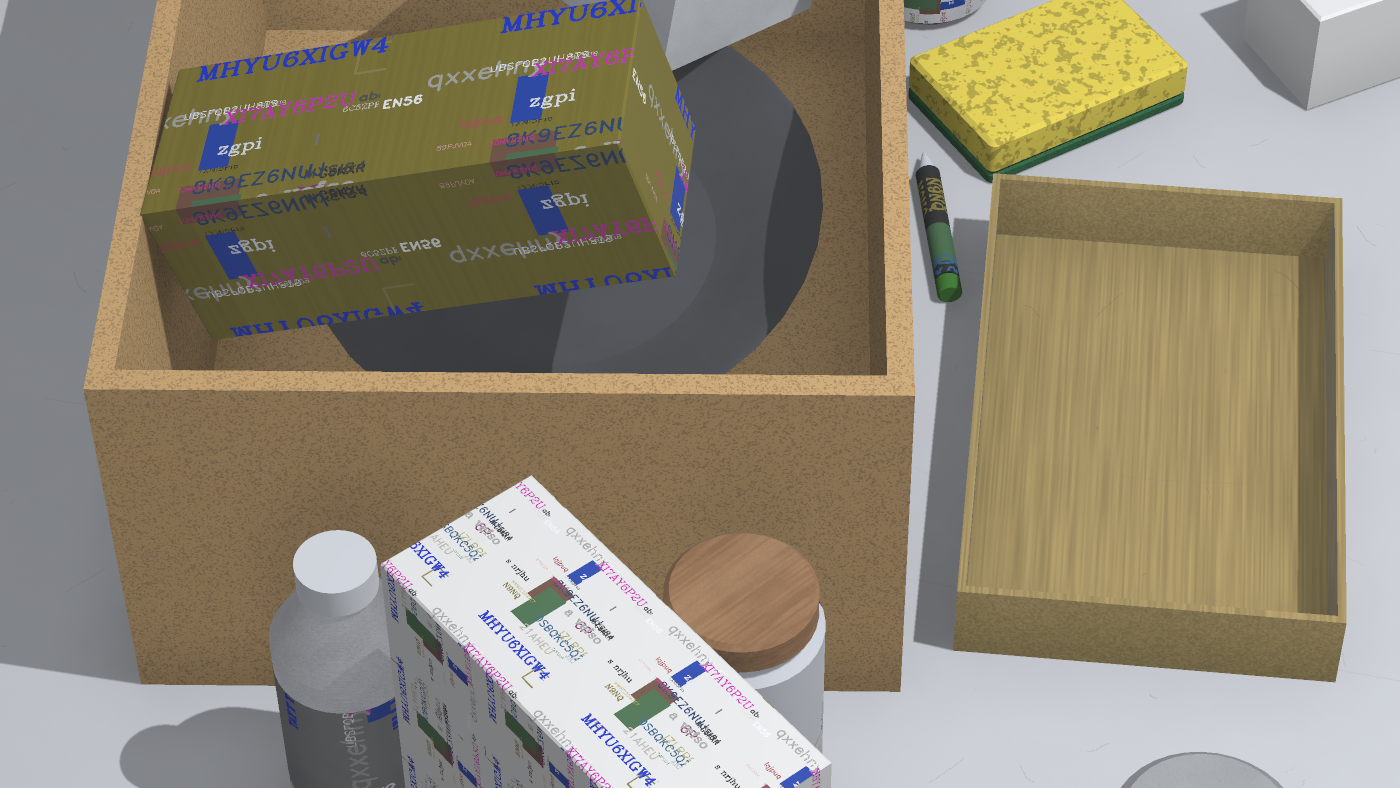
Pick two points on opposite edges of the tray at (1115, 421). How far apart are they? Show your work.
Real size ≈ 15.4 cm
Edge pixels: (973, 410), (1344, 440)
Size in the image = sqrt((1344 - 973)^2 + (440 - 410)^2) = 372 px
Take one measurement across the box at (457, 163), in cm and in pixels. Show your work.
Real size ≈ 21.4 cm
Edge pixels: (142, 207), (694, 131)
Size in the image = sqrt((694 - 142)^2 + (207 - 131)^2) = 557 px
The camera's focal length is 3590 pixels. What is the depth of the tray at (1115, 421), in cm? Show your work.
Distance = focal length * real size / size in the image = 3590 * 15.4 / 372 = 148.6 cm
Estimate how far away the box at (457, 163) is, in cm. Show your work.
Distance = focal length * real size / size in the image = 3590 * 21.4 / 557 = 137.9 cm
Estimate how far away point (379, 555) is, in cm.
136.1
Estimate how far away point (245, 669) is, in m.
1.412
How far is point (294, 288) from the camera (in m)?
1.381
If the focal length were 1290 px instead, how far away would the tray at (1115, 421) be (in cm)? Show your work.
Distance = focal length * real size / size in the image = 1290 * 15.4 / 372 = 53.4 cm
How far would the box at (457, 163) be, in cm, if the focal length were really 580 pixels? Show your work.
Distance = focal length * real size / size in the image = 580 * 21.4 / 557 = 22.3 cm
